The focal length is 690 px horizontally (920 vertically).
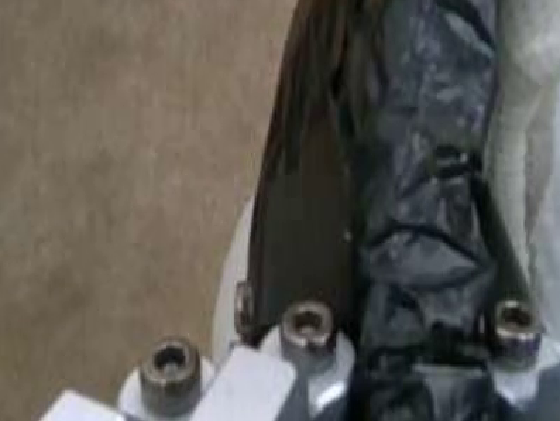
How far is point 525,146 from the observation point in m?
0.105

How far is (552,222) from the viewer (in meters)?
0.109

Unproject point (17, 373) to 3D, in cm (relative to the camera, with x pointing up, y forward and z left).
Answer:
(-10.7, 61.8, 23.2)

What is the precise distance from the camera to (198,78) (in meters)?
0.817

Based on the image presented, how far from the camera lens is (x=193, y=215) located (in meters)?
0.745

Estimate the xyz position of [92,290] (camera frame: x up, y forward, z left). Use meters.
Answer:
(-0.057, 0.672, 0.182)

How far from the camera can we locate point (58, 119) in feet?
2.390

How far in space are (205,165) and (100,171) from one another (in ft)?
0.378

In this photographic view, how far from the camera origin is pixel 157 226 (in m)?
0.724

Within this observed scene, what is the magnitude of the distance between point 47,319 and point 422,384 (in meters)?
0.607

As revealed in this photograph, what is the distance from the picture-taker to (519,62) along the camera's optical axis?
101mm

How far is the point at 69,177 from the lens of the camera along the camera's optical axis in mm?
708

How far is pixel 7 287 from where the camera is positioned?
2.109 feet

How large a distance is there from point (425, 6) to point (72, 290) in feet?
2.009

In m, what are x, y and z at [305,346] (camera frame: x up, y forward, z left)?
(-0.014, 0.095, -0.003)
